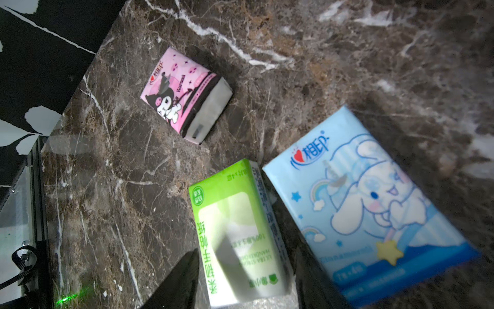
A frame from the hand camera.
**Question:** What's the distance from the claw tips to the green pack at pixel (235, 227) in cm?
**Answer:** 1.6 cm

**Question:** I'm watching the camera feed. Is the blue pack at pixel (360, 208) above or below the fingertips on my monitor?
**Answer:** above

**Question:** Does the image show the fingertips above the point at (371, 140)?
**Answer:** no

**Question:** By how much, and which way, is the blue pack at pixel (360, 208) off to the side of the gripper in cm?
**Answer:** 5.1 cm right

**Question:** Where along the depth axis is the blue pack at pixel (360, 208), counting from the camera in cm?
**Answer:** 7.7 cm

